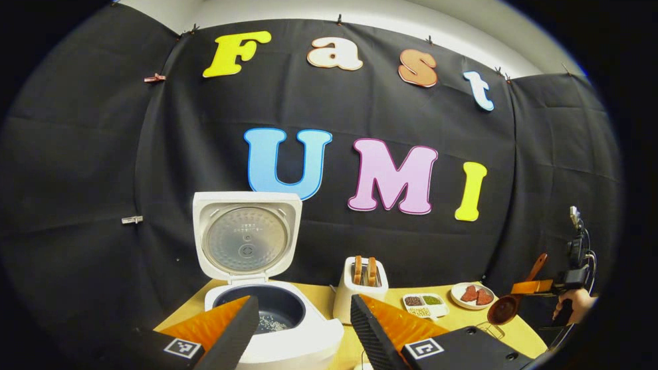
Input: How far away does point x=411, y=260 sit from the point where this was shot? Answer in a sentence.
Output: In this image, the depth of point x=411, y=260 is roughly 79.1 cm.
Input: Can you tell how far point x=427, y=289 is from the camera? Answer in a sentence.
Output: The depth of point x=427, y=289 is 69.3 cm.
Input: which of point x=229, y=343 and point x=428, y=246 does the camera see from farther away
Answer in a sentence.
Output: Of point x=229, y=343 and point x=428, y=246, the one sitting further away is point x=428, y=246.
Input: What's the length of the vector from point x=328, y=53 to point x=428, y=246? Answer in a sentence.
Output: Measured in 3D, the distance from point x=328, y=53 to point x=428, y=246 is 100.8 cm.
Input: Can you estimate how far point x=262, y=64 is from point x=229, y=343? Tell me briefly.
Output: Straight-line distance, point x=229, y=343 to point x=262, y=64: 96.2 cm.
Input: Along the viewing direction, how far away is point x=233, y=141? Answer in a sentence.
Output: The range from the camera to point x=233, y=141 is 73.2 cm.
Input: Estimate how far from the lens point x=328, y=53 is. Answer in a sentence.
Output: From the viewpoint of this photo, point x=328, y=53 is 75.2 cm away.
